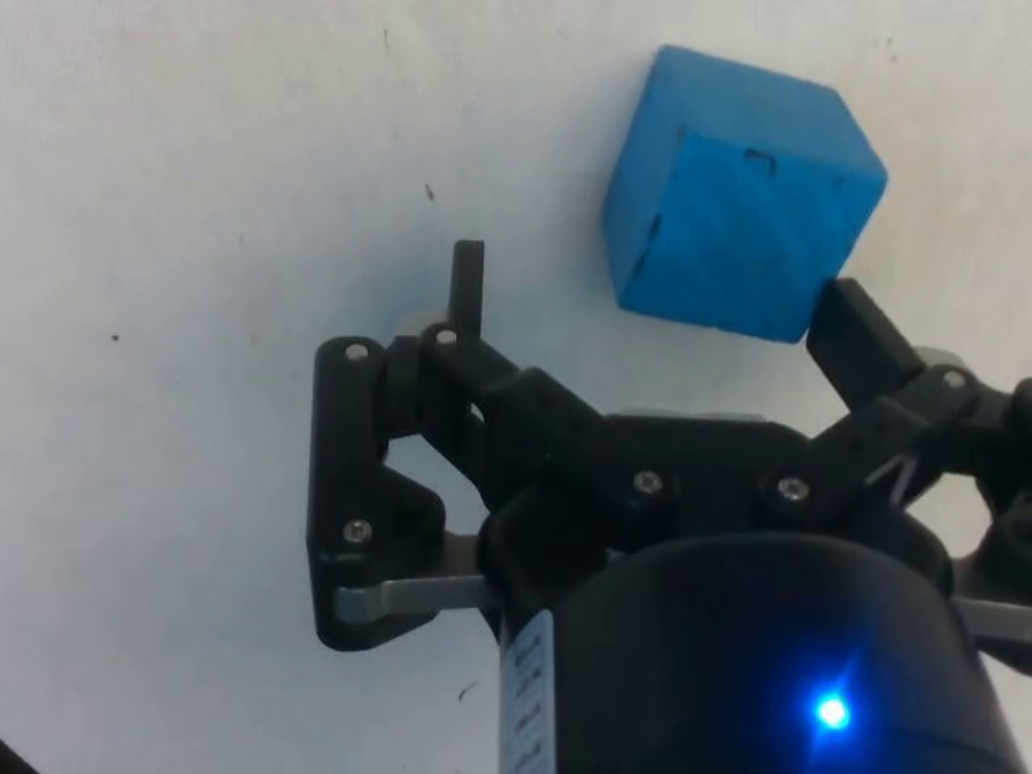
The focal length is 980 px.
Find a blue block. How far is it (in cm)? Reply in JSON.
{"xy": [745, 194], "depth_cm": 22.1}
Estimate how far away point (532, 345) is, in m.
0.310
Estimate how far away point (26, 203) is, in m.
0.279
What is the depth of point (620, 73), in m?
0.255
